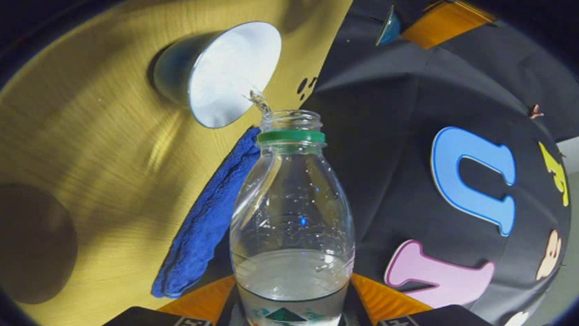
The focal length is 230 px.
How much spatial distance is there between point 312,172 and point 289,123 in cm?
2.9

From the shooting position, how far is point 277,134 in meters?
0.11

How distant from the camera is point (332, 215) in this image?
0.328 ft

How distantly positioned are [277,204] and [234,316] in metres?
0.07

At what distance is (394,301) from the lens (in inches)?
3.34

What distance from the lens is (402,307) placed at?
7.7cm

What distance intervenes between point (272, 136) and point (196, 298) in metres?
0.10

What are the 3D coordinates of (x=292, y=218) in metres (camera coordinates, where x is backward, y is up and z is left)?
(-0.096, -0.027, -0.001)

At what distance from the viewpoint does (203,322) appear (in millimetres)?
64

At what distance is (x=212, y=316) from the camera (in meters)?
0.08

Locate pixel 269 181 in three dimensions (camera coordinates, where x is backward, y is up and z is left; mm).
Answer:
(-104, -10, 9)

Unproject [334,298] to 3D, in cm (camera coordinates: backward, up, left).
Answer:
(-9.5, -7.7, -2.4)

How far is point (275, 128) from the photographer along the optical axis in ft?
0.37

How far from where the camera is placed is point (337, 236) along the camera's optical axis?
9.8 cm

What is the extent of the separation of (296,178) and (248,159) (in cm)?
28.7

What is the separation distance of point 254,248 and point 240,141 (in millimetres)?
298

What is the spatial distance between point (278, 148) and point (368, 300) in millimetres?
98

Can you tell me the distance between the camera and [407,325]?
0.06 meters
